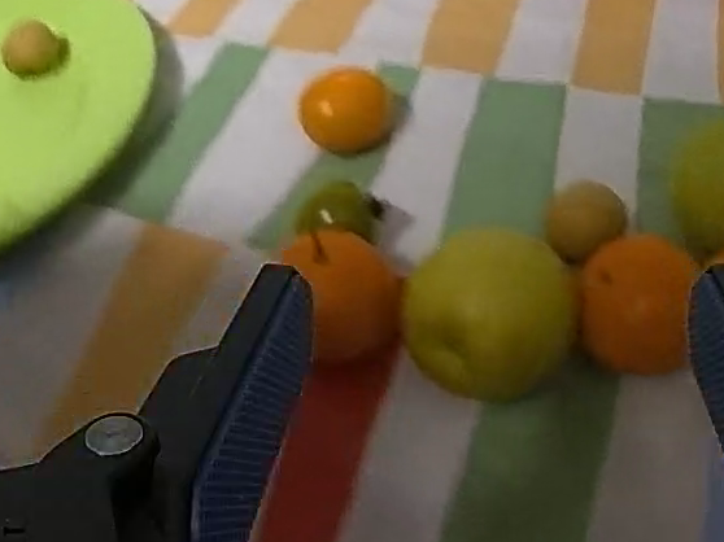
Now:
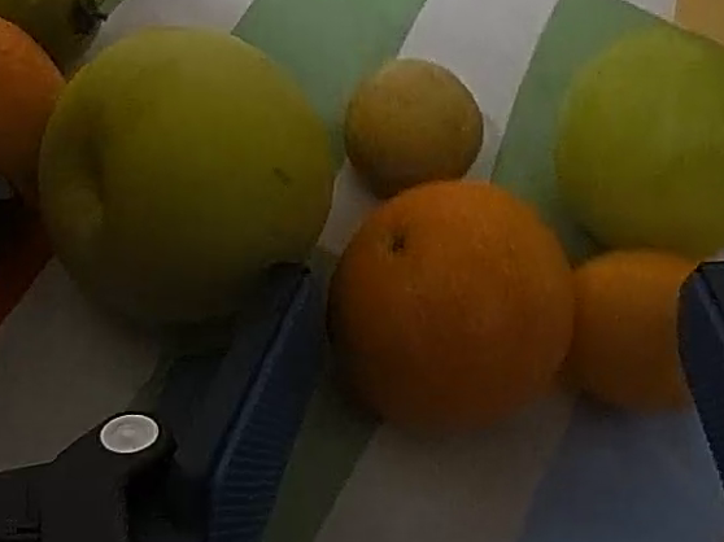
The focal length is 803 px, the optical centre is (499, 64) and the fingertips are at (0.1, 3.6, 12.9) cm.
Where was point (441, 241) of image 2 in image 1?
[626, 271]
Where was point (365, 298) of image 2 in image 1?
[597, 312]
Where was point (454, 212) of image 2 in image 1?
[626, 254]
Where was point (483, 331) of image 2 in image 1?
[662, 308]
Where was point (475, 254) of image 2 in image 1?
[645, 272]
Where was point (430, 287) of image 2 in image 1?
[630, 296]
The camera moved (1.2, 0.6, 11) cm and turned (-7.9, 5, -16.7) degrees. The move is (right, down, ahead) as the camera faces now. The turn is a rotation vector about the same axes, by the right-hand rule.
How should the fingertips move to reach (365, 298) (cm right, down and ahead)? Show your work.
Same point in image 1: (597, 312)
Lens distortion: small
Without the rotation = (597, 312) rotated by (7.9, -5, 16.7) degrees = (468, 203)
Disparity in x = 468 − 365 = 103 px
Pixels from centre = 468 − 499 = -31 px
Depth = (focal length × move right − pixels from centre × move ahead) ÷ disparity = (803 × 1.2 − (-31) × 11) ÷ 103 = (963.6 − (-341)) ÷ 103 = 1304.6 ÷ 103 = 12.7 cm
Right of the camera ≈ -2.2 cm
Down from the camera ≈ 3.8 cm
From the fingertips = (right, down, depth) − fingertips = (-2.2, 3.8, 12.7) − (0.1, 3.6, 12.9) = (-2.3, 0.2, -0.2) cm
Would the fingertips close on that exact spot? maybe
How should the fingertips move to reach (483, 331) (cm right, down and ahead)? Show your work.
Same point in image 1: (662, 308)
Lens distortion: too large to triangulate
Depth by eye ≈ 11.6 cm
Right of the camera = (x − centre x) × depth ÷ focal length = (483 − 499) × 11.6 ÷ 803 = -0.2 cm
Down from the camera = (y − centre y) × depth ÷ focal length = (331 − 64) × 11.6 ÷ 803 = 3.9 cm
From the fingertips = (right, down, depth) − fingertips = (-0.2, 3.9, 11.6) − (0.1, 3.6, 12.9) = (-0.3, 0.3, -1.3) cm
Would the fingertips close on that exact spot? yes
